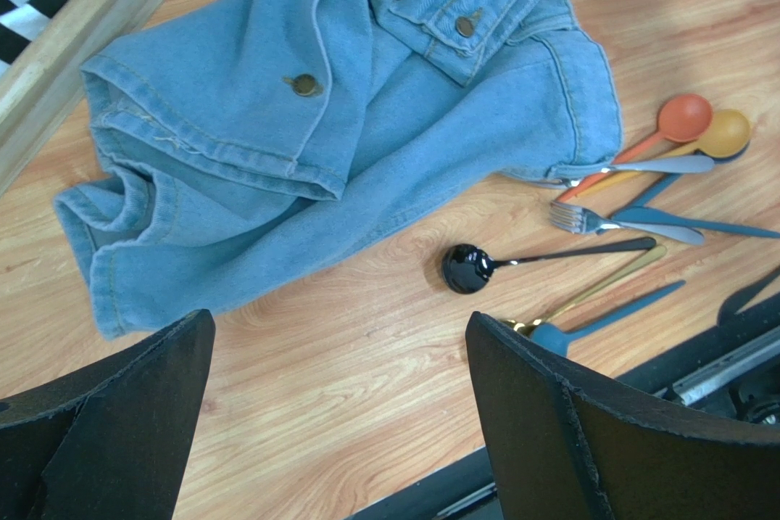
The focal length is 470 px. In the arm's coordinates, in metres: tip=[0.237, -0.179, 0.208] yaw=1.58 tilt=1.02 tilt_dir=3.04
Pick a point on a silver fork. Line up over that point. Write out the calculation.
Silver fork: at (575, 220)
Spot straight below the gripper: (290, 326)
Offset right in the image ~ 0.236 m
Offset up in the image ~ 0.092 m
Image right, in the arm's axes = (cos(yaw), sin(yaw)) = (cos(1.58), sin(1.58)) = (-0.009, 1.000)
Image up, in the arm's axes = (-sin(yaw), cos(yaw)) = (-1.000, -0.009)
Move = offset right * image right + offset up * image up = 0.236 * (-0.009, 1.000) + 0.092 * (-1.000, -0.009) = (-0.094, 0.235) m
New position = tip + move = (0.237, -0.179) + (-0.094, 0.235) = (0.143, 0.056) m
Distance to move = sqrt((-0.094)**2 + 0.235**2) = 0.253 m
Lined up to begin with (within 0.02 m)? 0.253 >= 0.02, so no
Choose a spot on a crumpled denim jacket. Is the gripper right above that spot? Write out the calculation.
Crumpled denim jacket: at (341, 142)
Spot straight below the gripper: (290, 326)
Offset right in the image ~ 0.027 m
Offset up in the image ~ 0.124 m
Image right, in the arm's axes = (cos(yaw), sin(yaw)) = (cos(1.58), sin(1.58)) = (-0.009, 1.000)
Image up, in the arm's axes = (-sin(yaw), cos(yaw)) = (-1.000, -0.009)
Move = offset right * image right + offset up * image up = 0.027 * (-0.009, 1.000) + 0.124 * (-1.000, -0.009) = (-0.124, 0.026) m
New position = tip + move = (0.237, -0.179) + (-0.124, 0.026) = (0.113, -0.153) m
Distance to move = sqrt((-0.124)**2 + 0.026**2) = 0.127 m
Lined up (within 0.02 m)? 0.127 >= 0.02, so no
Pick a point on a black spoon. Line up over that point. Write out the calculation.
Black spoon: at (468, 267)
Spot straight below the gripper: (290, 326)
Offset right in the image ~ 0.128 m
Offset up in the image ~ 0.045 m
Image right, in the arm's axes = (cos(yaw), sin(yaw)) = (cos(1.58), sin(1.58)) = (-0.009, 1.000)
Image up, in the arm's axes = (-sin(yaw), cos(yaw)) = (-1.000, -0.009)
Move = offset right * image right + offset up * image up = 0.128 * (-0.009, 1.000) + 0.045 * (-1.000, -0.009) = (-0.046, 0.128) m
New position = tip + move = (0.237, -0.179) + (-0.046, 0.128) = (0.191, -0.051) m
Distance to move = sqrt((-0.046)**2 + 0.128**2) = 0.136 m
Lined up to begin with (within 0.02 m)? 0.136 >= 0.02, so no
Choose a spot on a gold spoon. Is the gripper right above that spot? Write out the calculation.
Gold spoon: at (602, 285)
Spot straight below the gripper: (290, 326)
Offset right in the image ~ 0.261 m
Offset up in the image ~ 0.038 m
Image right, in the arm's axes = (cos(yaw), sin(yaw)) = (cos(1.58), sin(1.58)) = (-0.009, 1.000)
Image up, in the arm's axes = (-sin(yaw), cos(yaw)) = (-1.000, -0.009)
Move = offset right * image right + offset up * image up = 0.261 * (-0.009, 1.000) + 0.038 * (-1.000, -0.009) = (-0.040, 0.261) m
New position = tip + move = (0.237, -0.179) + (-0.040, 0.261) = (0.197, 0.082) m
Distance to move = sqrt((-0.040)**2 + 0.261**2) = 0.264 m
Lined up (within 0.02 m)? 0.264 >= 0.02, so no
